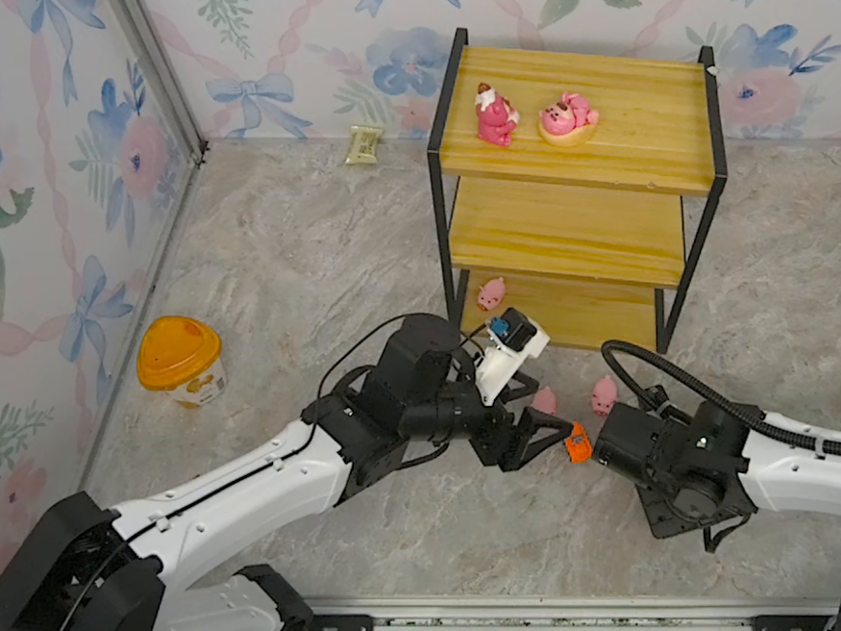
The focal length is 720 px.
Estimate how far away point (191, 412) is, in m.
0.93
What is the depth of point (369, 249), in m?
1.09
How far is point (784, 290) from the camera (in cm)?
104.5
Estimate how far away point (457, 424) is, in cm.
69.5
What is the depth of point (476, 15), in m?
1.07
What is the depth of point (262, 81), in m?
1.17
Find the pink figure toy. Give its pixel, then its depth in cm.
(497, 119), 71.7 cm
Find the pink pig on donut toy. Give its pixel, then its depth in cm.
(565, 122), 72.8 cm
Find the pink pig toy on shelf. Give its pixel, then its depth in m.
(489, 293), 1.002 m
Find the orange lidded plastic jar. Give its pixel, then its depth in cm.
(180, 356), 85.3 cm
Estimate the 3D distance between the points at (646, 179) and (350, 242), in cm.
53.7
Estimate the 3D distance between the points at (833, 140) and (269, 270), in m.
0.97
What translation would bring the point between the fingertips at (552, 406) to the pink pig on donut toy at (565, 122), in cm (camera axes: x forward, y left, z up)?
-5.9, -0.9, 30.3
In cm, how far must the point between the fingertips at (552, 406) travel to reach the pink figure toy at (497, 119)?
31.8
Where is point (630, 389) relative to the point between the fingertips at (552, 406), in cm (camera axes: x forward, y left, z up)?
-1.9, -8.3, 2.3
